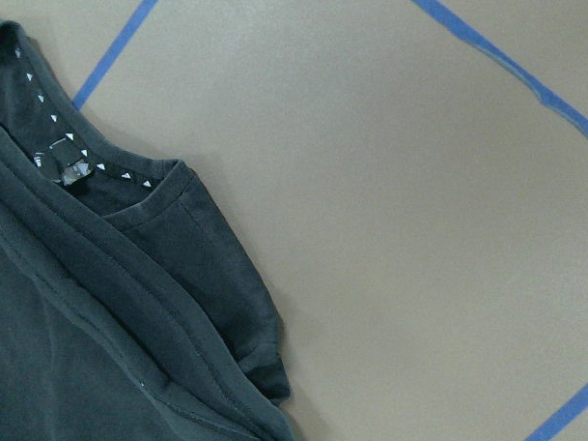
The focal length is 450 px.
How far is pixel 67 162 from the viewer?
0.34m

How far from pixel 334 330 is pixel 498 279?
0.11 m

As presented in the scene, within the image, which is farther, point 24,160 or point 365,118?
point 24,160

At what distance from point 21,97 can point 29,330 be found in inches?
7.21

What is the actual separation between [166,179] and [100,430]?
198 millimetres

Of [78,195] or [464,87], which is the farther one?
[78,195]

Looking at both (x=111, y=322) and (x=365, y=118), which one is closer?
(x=365, y=118)

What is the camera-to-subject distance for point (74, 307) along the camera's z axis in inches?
13.29

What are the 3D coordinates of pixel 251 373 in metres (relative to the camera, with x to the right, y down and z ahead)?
(-0.029, 0.106, 0.307)

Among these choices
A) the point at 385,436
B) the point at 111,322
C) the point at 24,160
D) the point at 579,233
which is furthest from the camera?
the point at 24,160

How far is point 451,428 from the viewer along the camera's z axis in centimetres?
29.0

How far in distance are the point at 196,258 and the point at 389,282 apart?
0.445ft

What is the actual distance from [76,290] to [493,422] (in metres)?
0.31

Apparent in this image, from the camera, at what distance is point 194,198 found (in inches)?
12.51

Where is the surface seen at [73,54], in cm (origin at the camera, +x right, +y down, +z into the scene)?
(-16.7, -12.6, 33.7)

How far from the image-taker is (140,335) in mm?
327

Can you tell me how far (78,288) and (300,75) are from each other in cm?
22.8

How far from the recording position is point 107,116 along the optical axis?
0.33 metres

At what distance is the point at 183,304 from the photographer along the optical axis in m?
0.32

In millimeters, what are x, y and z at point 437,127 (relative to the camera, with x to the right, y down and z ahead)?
(92, -60, 288)

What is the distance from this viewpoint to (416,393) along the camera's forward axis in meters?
0.29

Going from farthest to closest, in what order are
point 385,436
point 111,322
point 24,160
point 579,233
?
point 24,160 > point 111,322 > point 385,436 > point 579,233

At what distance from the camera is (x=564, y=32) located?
0.890 feet
